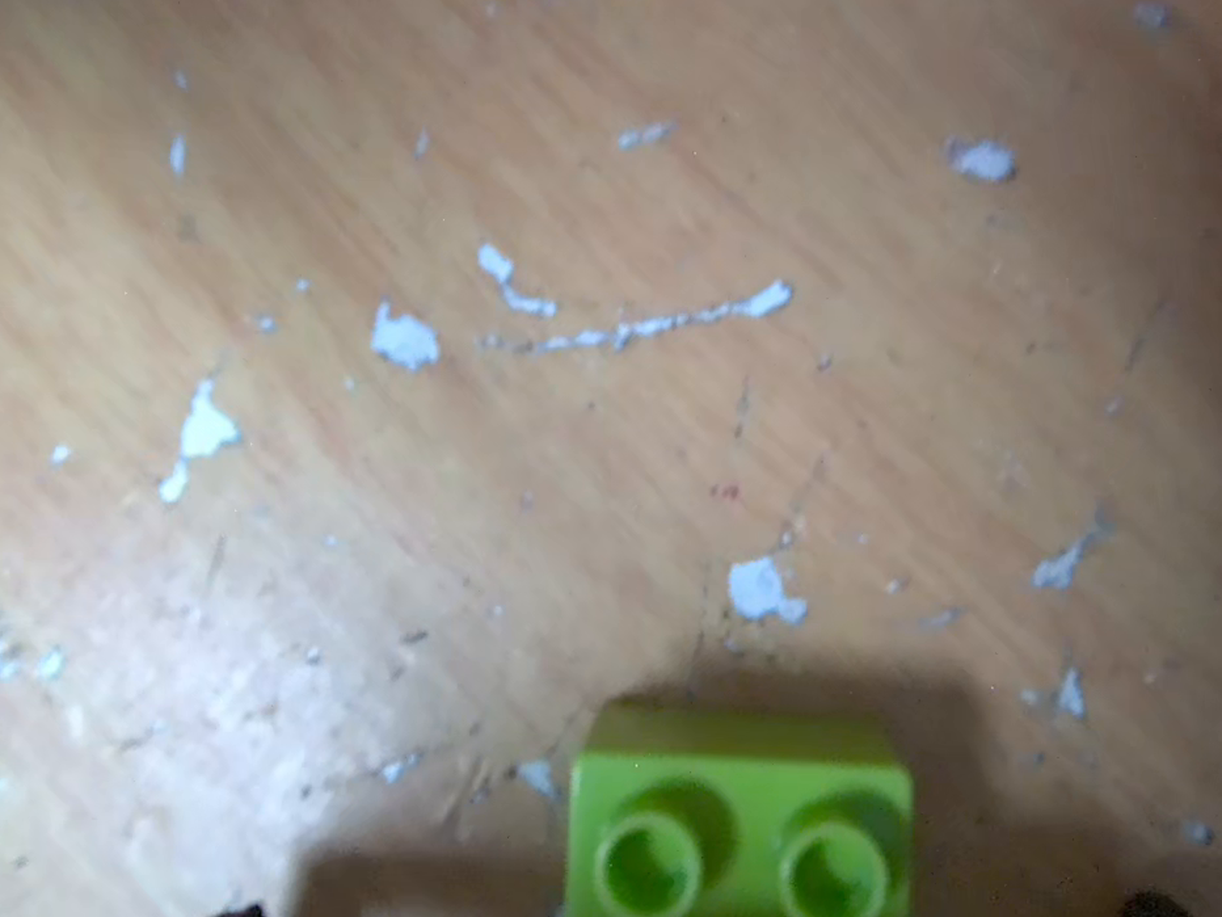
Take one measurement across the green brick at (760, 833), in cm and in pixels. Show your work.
Actual size ≈ 3.2 cm
Opposite edges: (571, 821), (910, 843)
Size in the image = √((910 − 571)² + (843 − 821)²) = 340 px
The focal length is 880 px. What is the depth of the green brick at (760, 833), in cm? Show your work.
Depth = focal length × actual size ÷ size in the image = 880 × 3.2 ÷ 340 = 8.3 cm
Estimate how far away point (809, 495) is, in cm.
10.1
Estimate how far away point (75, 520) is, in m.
0.104
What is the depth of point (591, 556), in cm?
10.2
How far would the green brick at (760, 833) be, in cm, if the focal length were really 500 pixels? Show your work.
Depth = focal length × actual size ÷ size in the image = 500 × 3.2 ÷ 340 = 4.7 cm
